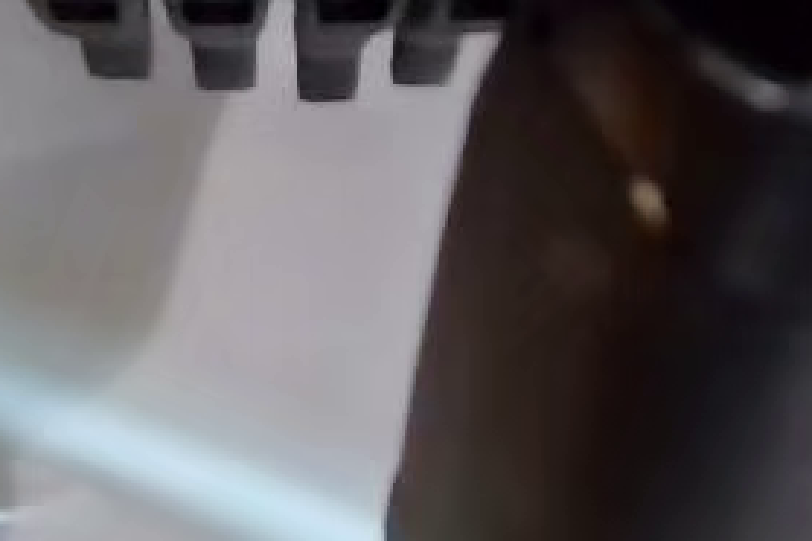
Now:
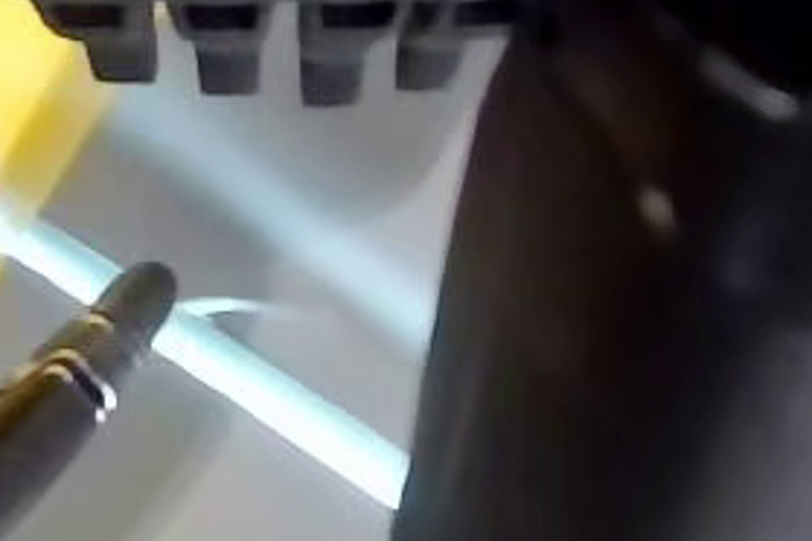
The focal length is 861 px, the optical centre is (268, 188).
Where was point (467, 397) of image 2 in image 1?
on the gripper
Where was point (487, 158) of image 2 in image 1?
on the gripper
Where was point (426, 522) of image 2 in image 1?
on the gripper
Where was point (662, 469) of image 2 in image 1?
on the gripper
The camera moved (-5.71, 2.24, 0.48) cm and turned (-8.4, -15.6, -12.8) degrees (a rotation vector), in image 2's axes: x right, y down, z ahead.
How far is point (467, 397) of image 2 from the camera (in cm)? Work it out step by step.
In image 1: it moves with the camera, so can't triangulate
Estimated depth ≈ 6.2 cm
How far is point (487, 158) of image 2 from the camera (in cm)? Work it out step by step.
In image 1: it moves with the camera, so can't triangulate
Estimated depth ≈ 6.2 cm
